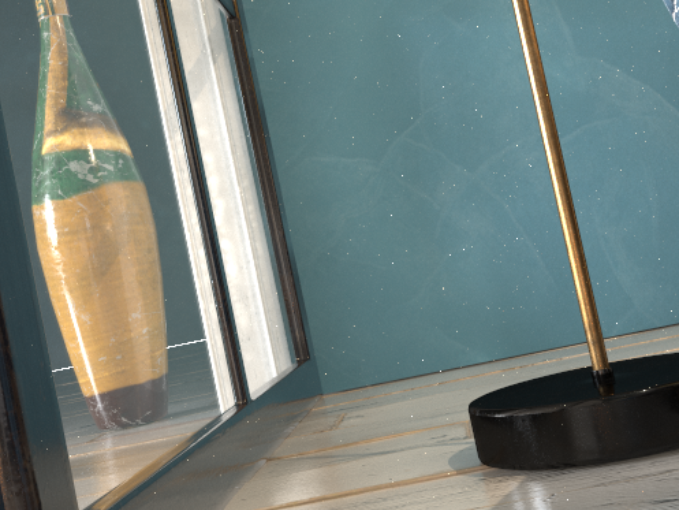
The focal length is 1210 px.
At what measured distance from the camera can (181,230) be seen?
45.9 inches

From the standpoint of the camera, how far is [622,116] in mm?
1943

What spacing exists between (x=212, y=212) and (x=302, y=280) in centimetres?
66

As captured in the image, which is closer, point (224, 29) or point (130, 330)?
point (130, 330)

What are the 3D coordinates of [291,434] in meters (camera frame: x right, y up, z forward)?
(-0.06, -0.23, 1.54)

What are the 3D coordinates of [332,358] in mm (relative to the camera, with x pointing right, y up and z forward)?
(-11, -169, 1978)

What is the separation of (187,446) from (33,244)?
32 centimetres

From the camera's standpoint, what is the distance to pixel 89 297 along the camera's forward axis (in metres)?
0.82

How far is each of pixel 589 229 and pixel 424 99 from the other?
13.3 inches

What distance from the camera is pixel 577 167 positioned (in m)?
1.95

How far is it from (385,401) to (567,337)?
391mm

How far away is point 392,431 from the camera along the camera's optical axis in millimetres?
1358

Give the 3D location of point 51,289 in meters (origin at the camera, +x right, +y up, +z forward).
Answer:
(-0.18, -0.02, 0.74)

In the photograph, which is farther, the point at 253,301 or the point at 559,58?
the point at 559,58

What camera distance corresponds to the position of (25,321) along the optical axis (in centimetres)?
65

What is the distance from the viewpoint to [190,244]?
47.2 inches

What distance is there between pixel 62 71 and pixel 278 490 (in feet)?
1.42

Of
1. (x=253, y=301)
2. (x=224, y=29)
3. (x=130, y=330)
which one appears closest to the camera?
(x=130, y=330)

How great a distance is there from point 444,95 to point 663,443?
1.14m

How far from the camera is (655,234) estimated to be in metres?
1.94

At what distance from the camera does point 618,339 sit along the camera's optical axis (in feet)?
6.21

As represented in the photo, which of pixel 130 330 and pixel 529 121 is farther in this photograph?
pixel 529 121

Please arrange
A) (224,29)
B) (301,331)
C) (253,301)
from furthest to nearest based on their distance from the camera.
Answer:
(301,331), (224,29), (253,301)
